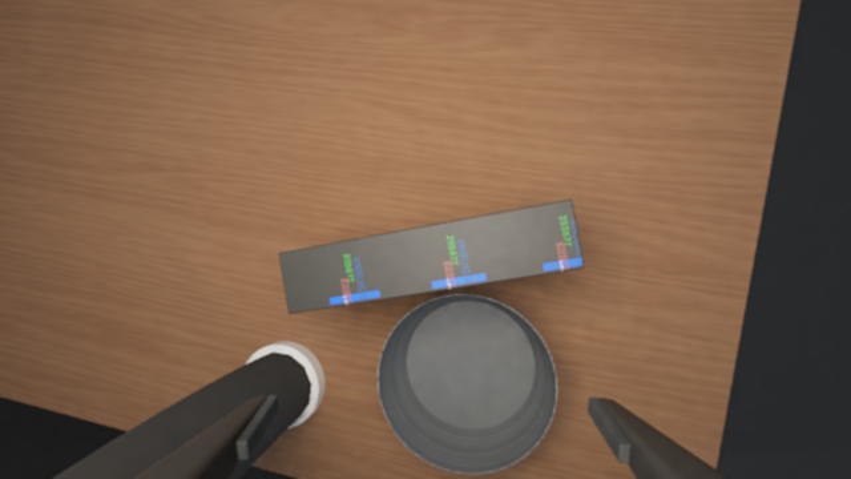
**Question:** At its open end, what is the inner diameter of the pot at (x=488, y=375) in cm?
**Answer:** 16 centimetres

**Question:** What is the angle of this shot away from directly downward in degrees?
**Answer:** 10 degrees

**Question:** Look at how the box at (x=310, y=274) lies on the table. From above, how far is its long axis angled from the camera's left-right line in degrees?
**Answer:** 10 degrees

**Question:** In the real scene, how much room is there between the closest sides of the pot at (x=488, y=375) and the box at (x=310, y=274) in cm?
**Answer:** 1 centimetre

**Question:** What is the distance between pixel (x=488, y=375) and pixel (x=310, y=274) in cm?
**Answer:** 21 centimetres

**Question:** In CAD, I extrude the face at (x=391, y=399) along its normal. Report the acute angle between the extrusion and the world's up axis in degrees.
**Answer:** 80 degrees

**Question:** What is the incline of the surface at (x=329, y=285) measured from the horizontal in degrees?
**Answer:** 0 degrees

